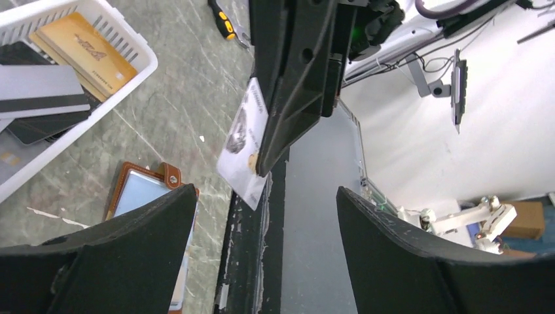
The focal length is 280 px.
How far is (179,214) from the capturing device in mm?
122

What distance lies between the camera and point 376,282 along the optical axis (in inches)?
3.38

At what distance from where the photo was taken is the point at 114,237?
7.8 centimetres

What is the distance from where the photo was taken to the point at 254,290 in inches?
16.03

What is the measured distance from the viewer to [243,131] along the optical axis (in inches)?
5.82

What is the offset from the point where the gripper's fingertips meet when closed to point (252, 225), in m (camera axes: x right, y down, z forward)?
(-0.032, 0.089, 0.301)

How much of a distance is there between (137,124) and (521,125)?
70.21 inches

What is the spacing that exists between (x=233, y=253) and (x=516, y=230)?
92.45 inches

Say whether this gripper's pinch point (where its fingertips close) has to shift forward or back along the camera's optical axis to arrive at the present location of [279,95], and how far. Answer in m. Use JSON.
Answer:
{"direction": "forward", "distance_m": 0.031}

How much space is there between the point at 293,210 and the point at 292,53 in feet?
1.354

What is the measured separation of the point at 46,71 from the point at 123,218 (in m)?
0.247

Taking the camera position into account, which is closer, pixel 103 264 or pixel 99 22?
pixel 103 264

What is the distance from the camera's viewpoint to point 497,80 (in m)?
1.203

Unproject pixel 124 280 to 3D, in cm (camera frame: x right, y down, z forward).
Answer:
(-4.3, 3.4, 7.8)

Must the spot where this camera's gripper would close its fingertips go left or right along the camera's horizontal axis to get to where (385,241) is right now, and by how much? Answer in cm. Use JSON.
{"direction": "right", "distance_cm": 3.7}

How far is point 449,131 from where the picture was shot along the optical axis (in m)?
1.487

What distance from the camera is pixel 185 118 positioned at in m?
0.413

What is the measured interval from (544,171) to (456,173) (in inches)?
20.16

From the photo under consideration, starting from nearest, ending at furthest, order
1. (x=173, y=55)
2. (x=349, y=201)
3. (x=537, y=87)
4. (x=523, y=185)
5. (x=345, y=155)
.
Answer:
1. (x=349, y=201)
2. (x=173, y=55)
3. (x=345, y=155)
4. (x=537, y=87)
5. (x=523, y=185)

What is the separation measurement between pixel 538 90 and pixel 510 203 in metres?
1.164

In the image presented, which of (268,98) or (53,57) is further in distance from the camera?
(53,57)

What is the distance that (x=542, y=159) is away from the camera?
64.63 inches

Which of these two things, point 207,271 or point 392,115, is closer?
point 207,271

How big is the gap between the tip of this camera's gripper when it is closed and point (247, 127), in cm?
3.5

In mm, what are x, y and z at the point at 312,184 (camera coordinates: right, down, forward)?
(82, 58, 652)

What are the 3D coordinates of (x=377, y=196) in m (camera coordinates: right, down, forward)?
(0.336, 0.125, 0.936)

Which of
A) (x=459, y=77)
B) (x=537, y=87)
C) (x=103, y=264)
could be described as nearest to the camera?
(x=103, y=264)
